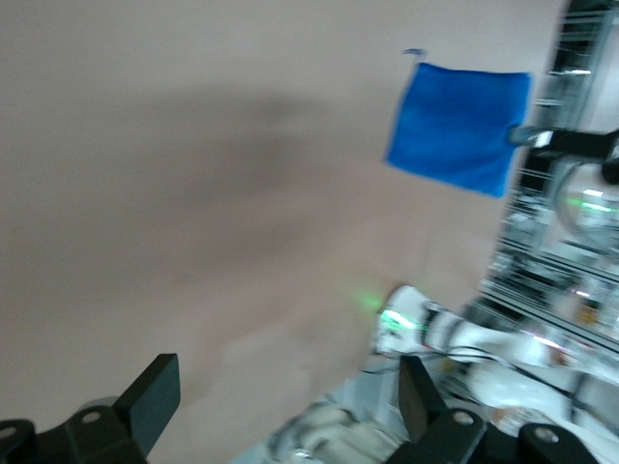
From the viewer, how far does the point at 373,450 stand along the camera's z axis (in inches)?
57.30

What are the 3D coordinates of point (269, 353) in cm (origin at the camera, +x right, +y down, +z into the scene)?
(-9.6, 26.1, 83.4)

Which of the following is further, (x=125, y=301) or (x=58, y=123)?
(x=125, y=301)

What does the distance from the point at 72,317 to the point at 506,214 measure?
151.3 centimetres

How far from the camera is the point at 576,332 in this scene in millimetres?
1512

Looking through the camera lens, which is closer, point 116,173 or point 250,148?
point 116,173

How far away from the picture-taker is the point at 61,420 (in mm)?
568

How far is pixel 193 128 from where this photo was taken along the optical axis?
557 millimetres

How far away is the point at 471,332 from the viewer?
984mm

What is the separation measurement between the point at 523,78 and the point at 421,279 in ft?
2.766

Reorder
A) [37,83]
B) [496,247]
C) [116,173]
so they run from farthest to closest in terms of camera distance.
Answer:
[496,247] > [116,173] > [37,83]

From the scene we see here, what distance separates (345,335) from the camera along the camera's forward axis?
3.334ft

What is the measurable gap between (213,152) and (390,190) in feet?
1.613

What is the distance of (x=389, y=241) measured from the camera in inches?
39.62

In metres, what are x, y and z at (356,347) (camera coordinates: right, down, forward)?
(0.126, 0.320, 1.077)

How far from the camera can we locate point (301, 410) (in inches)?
39.05

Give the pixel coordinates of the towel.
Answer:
(459, 125)

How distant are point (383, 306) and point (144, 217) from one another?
0.752m
